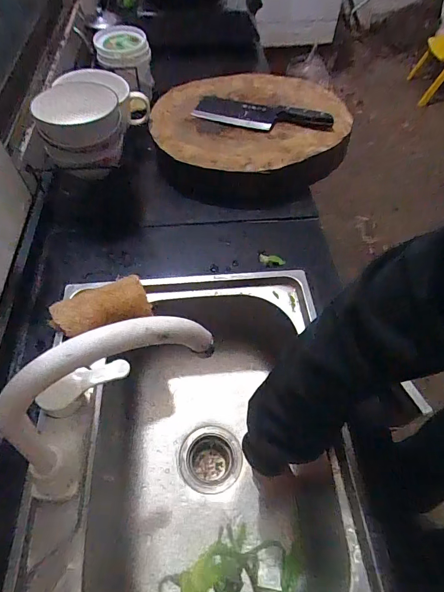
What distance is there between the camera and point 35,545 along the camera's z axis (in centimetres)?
41.8

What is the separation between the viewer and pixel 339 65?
2.162m

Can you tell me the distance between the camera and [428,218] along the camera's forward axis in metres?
1.724

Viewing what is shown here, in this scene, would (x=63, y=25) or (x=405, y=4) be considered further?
(x=405, y=4)

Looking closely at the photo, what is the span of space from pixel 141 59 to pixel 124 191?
0.370 meters

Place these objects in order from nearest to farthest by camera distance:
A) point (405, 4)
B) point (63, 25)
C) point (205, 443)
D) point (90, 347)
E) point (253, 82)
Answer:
point (90, 347) < point (205, 443) < point (253, 82) < point (63, 25) < point (405, 4)

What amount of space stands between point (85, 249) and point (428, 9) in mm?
2600

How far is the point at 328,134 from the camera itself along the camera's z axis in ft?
2.397

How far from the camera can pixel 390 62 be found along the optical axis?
2.051 metres

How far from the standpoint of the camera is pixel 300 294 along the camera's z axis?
61.9 cm

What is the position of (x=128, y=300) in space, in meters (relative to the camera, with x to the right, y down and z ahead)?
(-0.143, 0.007, 0.554)

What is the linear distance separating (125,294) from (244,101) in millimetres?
532

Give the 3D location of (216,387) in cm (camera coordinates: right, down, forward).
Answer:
(-1.1, 18.0, 71.4)

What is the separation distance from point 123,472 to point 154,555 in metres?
0.134

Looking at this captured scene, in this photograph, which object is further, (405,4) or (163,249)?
(405,4)

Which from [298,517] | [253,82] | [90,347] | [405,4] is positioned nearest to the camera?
[90,347]

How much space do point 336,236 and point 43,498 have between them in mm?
1538

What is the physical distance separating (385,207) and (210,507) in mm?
1590

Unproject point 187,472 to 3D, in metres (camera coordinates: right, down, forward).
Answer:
(-0.060, 0.310, 0.639)

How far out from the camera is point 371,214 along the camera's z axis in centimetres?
171.0

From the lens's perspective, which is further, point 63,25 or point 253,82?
point 63,25

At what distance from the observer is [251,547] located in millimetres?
563

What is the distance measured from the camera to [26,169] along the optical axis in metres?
0.632
